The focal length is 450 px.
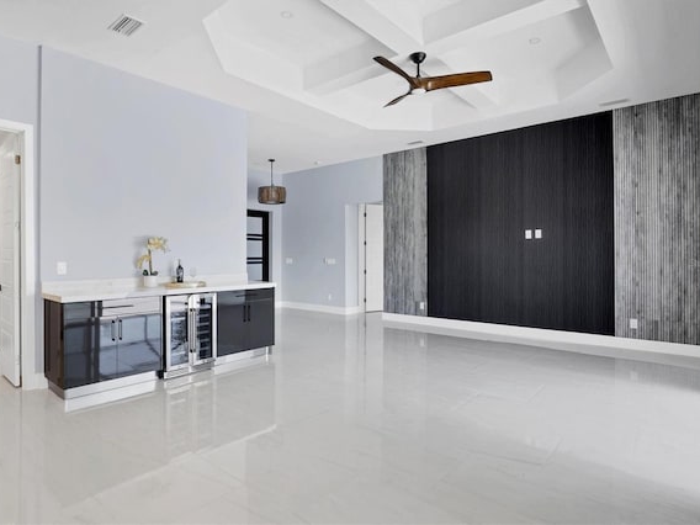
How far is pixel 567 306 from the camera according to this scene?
6281mm

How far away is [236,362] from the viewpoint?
483 cm

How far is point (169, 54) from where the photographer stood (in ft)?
13.3

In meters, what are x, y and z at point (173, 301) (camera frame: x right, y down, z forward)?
(-1.69, 0.37, 4.24)

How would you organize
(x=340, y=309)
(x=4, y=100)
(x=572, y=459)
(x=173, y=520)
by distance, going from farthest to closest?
(x=340, y=309), (x=4, y=100), (x=572, y=459), (x=173, y=520)

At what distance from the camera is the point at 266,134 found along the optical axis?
686 cm

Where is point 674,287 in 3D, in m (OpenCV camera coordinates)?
(3.87, 0.30, 5.44)

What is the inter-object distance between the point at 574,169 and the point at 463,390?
12.6 ft

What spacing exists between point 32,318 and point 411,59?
4294 mm

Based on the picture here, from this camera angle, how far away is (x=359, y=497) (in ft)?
7.31

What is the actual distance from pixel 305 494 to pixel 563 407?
2365 millimetres

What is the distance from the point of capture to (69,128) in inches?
159

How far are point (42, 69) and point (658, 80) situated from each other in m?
6.07

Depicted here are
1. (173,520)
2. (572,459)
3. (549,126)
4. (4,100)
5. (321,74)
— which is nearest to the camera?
(173,520)

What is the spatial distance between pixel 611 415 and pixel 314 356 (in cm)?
304

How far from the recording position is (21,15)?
11.1 feet

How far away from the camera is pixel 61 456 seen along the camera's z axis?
2631 millimetres

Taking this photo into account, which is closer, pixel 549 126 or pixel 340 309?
pixel 549 126

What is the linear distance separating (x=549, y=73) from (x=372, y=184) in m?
3.79

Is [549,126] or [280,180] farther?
[280,180]

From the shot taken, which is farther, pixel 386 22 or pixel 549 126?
pixel 549 126

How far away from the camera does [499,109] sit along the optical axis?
5.98 m

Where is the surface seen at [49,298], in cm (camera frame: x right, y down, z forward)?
(-255, 31, 374)
